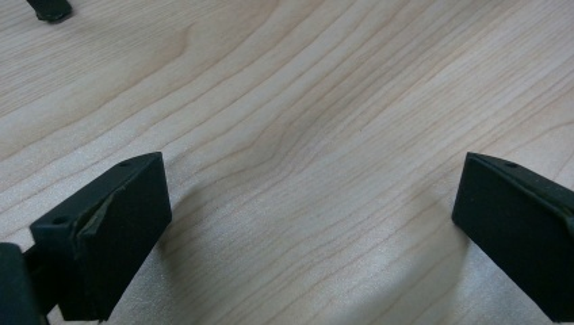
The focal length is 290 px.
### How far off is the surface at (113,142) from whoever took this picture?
0.082m

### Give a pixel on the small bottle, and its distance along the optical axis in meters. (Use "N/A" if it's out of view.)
N/A

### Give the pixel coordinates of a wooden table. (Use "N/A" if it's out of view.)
(305,136)

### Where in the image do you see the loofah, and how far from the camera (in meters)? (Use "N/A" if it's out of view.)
N/A

